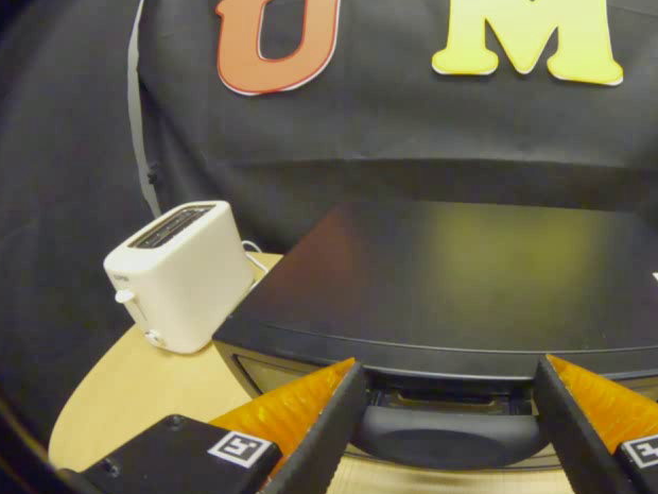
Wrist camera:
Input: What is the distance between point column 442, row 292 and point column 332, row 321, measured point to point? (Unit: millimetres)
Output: 60
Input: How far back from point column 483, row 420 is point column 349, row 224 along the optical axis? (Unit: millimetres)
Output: 161
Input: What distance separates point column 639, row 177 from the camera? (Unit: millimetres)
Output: 365
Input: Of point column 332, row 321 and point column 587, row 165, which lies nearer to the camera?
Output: point column 332, row 321
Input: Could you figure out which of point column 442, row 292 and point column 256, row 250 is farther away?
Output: point column 256, row 250
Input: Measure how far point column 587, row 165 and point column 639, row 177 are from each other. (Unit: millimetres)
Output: 104
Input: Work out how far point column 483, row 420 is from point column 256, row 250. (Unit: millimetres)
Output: 622
